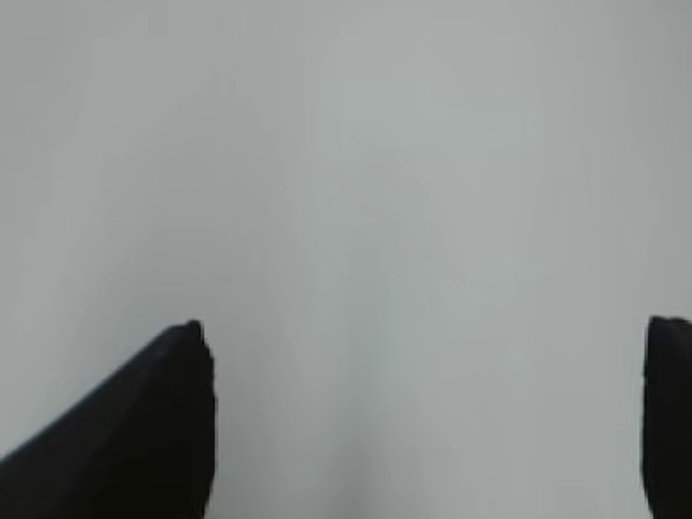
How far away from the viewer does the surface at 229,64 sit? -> 43.9 centimetres
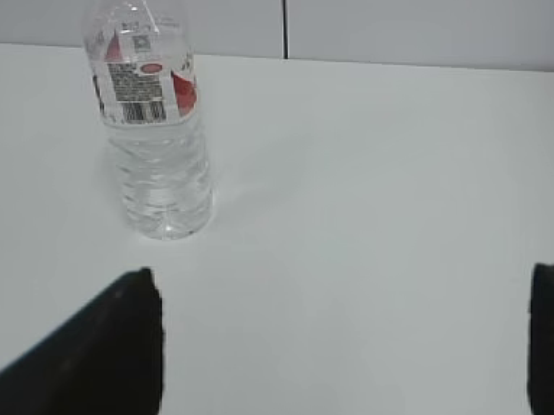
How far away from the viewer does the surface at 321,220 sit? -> 53.4 centimetres
